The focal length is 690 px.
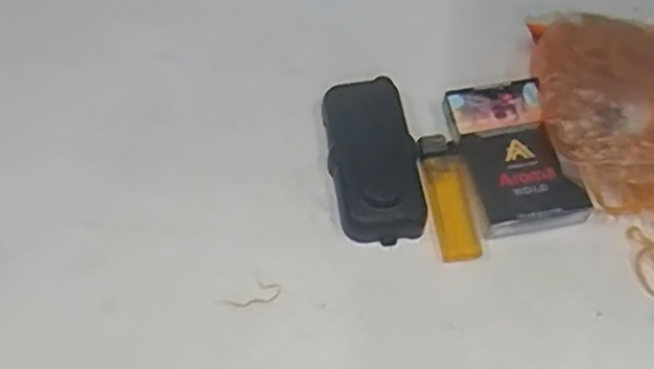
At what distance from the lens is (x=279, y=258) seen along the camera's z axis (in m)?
0.403

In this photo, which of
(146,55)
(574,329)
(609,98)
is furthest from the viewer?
(146,55)

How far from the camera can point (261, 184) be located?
42.8 cm

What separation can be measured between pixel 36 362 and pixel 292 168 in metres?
0.183

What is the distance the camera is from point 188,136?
0.444m

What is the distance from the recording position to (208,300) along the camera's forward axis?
1.289ft

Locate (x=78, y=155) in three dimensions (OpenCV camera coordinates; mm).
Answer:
(-163, -19, 454)

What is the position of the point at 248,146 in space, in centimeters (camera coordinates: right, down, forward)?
(-5.0, -2.4, 44.0)

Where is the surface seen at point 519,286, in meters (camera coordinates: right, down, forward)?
(0.109, 0.058, 0.394)

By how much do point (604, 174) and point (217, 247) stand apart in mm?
229

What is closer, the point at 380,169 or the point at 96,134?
the point at 380,169

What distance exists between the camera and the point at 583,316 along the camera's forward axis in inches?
15.18

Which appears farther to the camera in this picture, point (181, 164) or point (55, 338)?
point (181, 164)

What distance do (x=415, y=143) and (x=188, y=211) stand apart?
0.145 meters

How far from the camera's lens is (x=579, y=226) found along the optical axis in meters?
0.408

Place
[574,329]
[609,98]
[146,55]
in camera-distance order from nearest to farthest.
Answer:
[574,329], [609,98], [146,55]

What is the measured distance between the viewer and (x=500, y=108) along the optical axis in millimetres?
433

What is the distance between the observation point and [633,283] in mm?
393

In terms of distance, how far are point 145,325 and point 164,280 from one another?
0.027 m

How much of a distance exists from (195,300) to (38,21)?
26.3 cm

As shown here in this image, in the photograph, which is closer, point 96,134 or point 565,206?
point 565,206

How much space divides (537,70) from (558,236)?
109 mm

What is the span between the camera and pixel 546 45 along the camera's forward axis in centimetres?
44.1
